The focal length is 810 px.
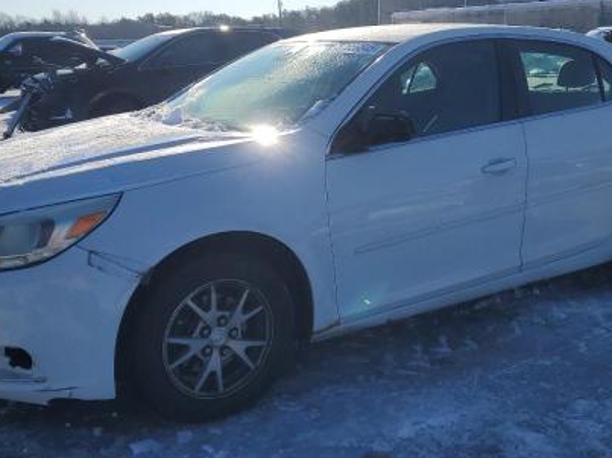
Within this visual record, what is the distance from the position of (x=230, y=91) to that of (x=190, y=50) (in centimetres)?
554

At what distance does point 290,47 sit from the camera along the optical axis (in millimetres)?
4584

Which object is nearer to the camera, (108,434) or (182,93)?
(108,434)

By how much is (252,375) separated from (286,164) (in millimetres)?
913

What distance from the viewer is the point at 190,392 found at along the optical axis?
3322mm

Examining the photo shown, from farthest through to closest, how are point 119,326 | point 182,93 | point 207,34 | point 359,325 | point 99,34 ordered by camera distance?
point 99,34
point 207,34
point 182,93
point 359,325
point 119,326

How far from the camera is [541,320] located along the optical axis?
4.48 meters

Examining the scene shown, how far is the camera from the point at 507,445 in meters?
3.19

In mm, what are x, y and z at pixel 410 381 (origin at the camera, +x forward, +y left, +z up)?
(3761, -490, -713)

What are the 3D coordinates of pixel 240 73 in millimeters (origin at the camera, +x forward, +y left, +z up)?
(4589, 370, 884)

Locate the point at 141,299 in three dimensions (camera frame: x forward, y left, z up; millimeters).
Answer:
(3157, 639, -275)

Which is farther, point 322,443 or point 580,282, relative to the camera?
point 580,282

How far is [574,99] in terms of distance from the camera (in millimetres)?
4489

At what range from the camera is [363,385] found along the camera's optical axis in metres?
3.73

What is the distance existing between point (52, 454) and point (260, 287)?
3.44 feet

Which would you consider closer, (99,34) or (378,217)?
(378,217)

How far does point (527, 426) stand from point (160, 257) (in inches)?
65.2

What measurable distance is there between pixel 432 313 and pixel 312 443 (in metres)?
1.58

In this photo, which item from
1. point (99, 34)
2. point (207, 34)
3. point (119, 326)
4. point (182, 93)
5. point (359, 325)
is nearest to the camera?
point (119, 326)

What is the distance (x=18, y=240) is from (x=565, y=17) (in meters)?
45.3

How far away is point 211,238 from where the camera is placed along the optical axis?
3.24m

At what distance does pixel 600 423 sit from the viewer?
11.0 feet

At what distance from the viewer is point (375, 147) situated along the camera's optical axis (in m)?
3.67
